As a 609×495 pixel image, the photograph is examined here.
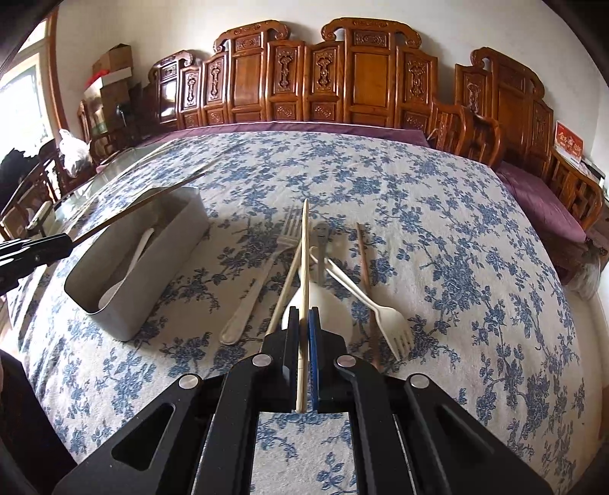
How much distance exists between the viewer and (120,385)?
14.8 centimetres

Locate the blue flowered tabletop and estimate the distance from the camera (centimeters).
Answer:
(438, 213), 30.7 centimeters

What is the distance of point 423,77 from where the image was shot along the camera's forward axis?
2.645ft

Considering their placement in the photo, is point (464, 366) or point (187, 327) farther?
point (187, 327)

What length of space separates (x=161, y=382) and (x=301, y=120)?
1315mm

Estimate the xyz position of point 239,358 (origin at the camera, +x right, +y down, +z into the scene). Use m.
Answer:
(-0.054, 0.085, 0.179)

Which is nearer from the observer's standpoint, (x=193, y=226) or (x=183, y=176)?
(x=193, y=226)

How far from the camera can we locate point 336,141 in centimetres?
52.5

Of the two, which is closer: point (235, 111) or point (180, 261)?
point (180, 261)

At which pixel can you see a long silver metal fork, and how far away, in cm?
(263, 274), 24.3 cm

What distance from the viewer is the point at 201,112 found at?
125.1cm

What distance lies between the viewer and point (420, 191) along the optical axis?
1.157 ft

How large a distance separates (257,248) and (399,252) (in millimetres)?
165

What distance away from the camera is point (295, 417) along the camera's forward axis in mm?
144

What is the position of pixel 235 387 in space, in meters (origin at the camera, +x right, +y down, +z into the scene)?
(-0.022, 0.042, 0.065)

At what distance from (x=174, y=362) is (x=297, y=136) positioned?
0.575 meters

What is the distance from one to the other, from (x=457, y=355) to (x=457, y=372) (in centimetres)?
1.7

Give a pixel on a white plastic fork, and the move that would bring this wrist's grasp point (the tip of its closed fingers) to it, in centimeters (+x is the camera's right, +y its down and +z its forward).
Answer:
(385, 312), offset (6.6, 0.9, 5.0)

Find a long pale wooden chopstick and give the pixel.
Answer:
(303, 267)

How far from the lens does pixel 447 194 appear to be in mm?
348

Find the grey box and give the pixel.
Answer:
[152, 274]

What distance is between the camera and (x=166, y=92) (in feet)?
4.017
